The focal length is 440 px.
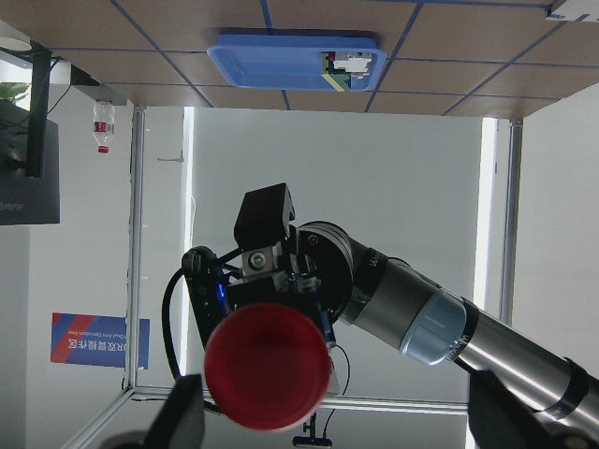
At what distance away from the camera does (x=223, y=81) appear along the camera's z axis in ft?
3.556

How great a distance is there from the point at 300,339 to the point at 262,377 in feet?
0.052

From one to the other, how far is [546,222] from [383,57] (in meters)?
1.968

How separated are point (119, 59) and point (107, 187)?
5.455ft

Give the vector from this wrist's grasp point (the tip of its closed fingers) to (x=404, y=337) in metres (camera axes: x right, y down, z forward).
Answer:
(0.089, 0.052, 0.264)

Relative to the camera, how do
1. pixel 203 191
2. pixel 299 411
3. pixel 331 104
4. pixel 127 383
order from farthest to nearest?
1. pixel 203 191
2. pixel 127 383
3. pixel 331 104
4. pixel 299 411

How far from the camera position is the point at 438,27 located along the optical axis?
29.01 inches

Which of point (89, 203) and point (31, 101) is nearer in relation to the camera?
point (31, 101)

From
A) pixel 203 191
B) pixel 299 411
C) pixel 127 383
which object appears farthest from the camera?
pixel 203 191

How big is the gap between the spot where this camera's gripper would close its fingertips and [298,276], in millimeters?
72

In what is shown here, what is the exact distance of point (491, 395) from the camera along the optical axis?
0.127 meters

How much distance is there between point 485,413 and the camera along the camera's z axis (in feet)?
0.434

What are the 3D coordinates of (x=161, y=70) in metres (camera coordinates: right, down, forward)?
(-0.327, -0.360, 1.017)

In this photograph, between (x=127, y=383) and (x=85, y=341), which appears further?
(x=85, y=341)

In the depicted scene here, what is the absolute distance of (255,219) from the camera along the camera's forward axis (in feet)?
0.766

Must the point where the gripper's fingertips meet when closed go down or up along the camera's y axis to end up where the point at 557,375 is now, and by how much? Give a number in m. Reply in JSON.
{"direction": "down", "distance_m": 0.126}

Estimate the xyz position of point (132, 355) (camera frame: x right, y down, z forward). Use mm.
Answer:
(-527, 410, 1357)

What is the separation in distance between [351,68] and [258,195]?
0.659m

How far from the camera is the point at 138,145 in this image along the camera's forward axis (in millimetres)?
1329

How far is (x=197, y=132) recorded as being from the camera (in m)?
2.442

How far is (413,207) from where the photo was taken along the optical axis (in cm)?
238.2

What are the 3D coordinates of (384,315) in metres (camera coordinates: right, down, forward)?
(0.080, 0.088, 0.420)

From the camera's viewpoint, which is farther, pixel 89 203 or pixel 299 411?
pixel 89 203

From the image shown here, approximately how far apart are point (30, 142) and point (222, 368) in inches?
46.99

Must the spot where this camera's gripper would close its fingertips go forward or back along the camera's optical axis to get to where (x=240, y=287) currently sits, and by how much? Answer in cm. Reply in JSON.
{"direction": "forward", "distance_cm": 5.9}

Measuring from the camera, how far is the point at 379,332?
1.423 feet

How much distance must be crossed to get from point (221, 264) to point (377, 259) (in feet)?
0.557
